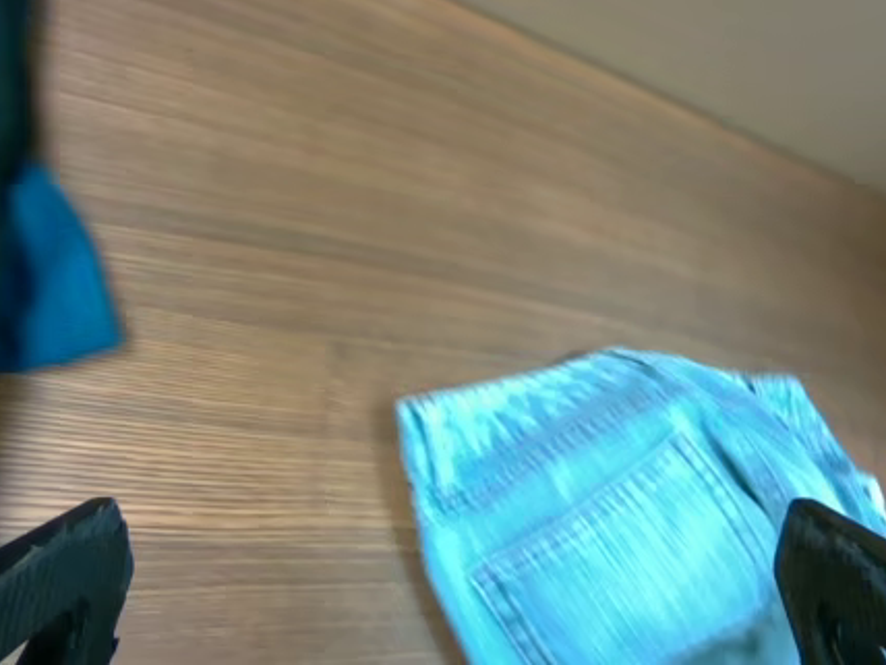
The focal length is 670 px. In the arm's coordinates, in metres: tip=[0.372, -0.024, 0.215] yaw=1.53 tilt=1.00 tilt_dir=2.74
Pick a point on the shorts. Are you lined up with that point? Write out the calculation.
Shorts: pixel (626, 510)
Going straight down, the gripper lands at: (188, 583)
Error right in the picture ~ 0.187 m
Error up in the picture ~ 0.037 m
Picture right, in the arm's axes = (cos(yaw), sin(yaw)) = (cos(1.53), sin(1.53)) = (0.041, 0.999)
Picture up, in the arm's axes = (-sin(yaw), cos(yaw)) = (-0.999, 0.041)
Move = error right * picture right + error up * picture up = 0.187 * (0.041, 0.999) + 0.037 * (-0.999, 0.041) = (-0.029, 0.188) m
Target = tip + move = (0.372, -0.024) + (-0.029, 0.188) = (0.343, 0.164) m
Distance to move = sqrt((-0.029)**2 + 0.188**2) = 0.190 m
Lined up (within 0.02 m)? 0.190 >= 0.02, so no
